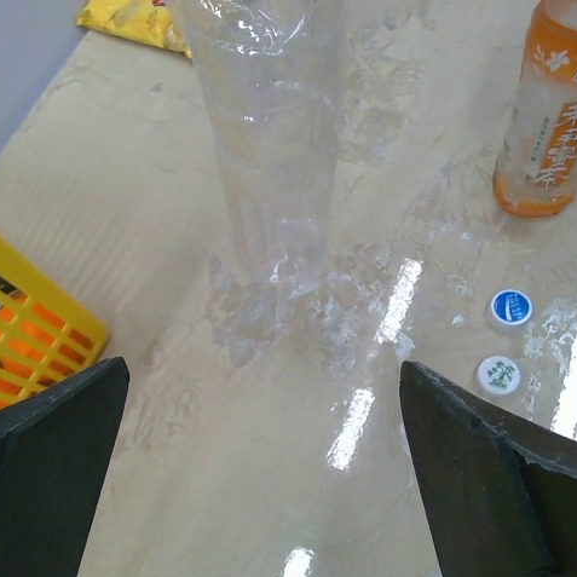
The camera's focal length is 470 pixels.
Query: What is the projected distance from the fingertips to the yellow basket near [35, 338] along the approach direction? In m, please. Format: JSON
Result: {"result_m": 0.133}
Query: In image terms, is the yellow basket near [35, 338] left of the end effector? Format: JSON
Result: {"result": true}
